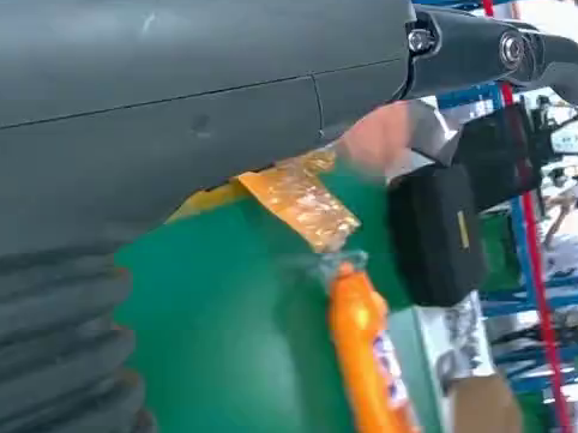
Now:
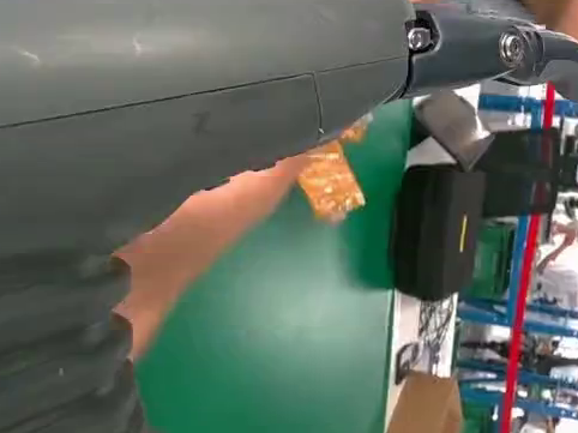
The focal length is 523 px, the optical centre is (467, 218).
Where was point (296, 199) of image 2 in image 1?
[289, 244]
